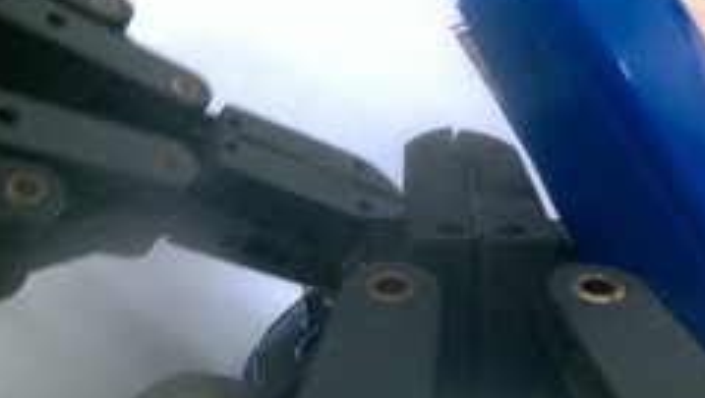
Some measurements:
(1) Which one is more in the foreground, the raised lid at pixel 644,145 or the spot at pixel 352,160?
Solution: The raised lid at pixel 644,145
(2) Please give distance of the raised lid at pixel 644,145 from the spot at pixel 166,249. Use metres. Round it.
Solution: 0.14 meters
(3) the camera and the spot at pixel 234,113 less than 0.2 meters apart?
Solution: Yep
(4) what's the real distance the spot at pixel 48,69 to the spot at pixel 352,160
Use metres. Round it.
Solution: 0.06 meters
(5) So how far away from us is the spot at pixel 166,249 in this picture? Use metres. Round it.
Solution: 0.18 meters
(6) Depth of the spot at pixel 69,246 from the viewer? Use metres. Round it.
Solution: 0.10 meters
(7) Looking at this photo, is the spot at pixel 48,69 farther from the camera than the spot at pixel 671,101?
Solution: Yep
